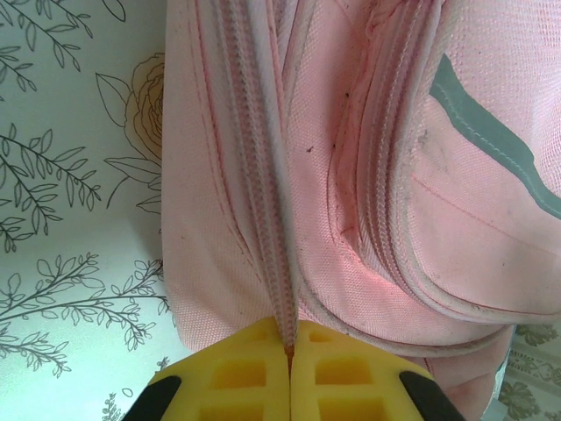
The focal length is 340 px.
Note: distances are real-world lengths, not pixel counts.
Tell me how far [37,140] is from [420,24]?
0.111 m

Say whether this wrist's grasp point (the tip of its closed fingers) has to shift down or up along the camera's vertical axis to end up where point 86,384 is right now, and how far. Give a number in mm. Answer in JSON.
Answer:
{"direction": "down", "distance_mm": 22}

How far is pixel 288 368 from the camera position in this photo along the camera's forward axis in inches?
2.61

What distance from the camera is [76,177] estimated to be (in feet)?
0.327

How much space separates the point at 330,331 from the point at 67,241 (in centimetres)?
8.0

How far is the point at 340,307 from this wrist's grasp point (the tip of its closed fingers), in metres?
0.031

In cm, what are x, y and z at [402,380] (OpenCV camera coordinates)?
(2.1, 3.0, 6.1)

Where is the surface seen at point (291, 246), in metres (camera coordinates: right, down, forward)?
(0.002, 0.008, 0.080)

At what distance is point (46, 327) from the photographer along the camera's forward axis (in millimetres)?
100

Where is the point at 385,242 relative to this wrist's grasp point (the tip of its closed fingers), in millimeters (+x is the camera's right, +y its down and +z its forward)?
(32, -24, 20)

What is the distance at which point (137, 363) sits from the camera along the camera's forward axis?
122 millimetres

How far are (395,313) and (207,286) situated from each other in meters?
0.073

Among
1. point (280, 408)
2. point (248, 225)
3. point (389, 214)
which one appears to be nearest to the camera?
point (280, 408)

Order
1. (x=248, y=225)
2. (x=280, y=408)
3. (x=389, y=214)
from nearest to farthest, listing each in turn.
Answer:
(x=280, y=408) < (x=248, y=225) < (x=389, y=214)

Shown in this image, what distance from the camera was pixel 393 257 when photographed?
11.8 cm

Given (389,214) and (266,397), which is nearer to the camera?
(266,397)

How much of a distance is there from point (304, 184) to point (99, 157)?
63 millimetres

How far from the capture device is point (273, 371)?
0.214 ft

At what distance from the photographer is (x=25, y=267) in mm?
94

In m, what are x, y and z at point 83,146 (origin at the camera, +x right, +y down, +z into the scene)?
(-0.059, -0.019, 0.100)

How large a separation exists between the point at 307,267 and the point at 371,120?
0.050 m

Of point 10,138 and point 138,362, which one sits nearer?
point 10,138

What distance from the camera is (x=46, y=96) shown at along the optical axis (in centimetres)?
9.2

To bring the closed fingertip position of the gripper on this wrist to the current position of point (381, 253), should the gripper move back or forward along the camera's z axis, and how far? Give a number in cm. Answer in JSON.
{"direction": "forward", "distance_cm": 2.3}

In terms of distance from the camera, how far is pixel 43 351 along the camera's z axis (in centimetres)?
10.0

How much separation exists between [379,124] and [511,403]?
30.70 inches

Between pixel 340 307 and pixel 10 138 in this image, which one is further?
pixel 340 307
